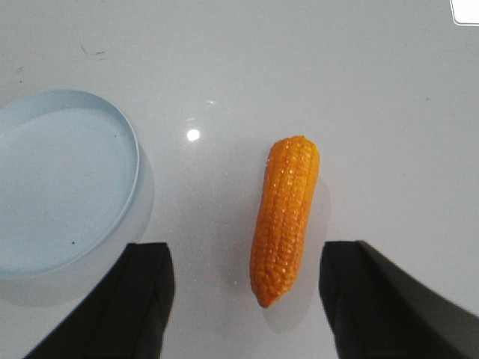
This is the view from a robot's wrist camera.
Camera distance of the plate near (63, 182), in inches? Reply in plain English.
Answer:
From where the picture was taken, the plate near (63, 182) is about 13.9 inches away.
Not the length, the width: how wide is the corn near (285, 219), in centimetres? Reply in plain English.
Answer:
Width-wise, the corn near (285, 219) comes in at 3.9 centimetres.
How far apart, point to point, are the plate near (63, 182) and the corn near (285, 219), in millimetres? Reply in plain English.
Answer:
As the crow flies, the plate near (63, 182) to the corn near (285, 219) is 217 millimetres.
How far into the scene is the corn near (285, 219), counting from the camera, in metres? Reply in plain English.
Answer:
Along the camera's viewing axis, the corn near (285, 219) is 0.279 metres out.
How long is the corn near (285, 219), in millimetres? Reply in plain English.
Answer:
The maximum extent of the corn near (285, 219) is roughly 137 millimetres.
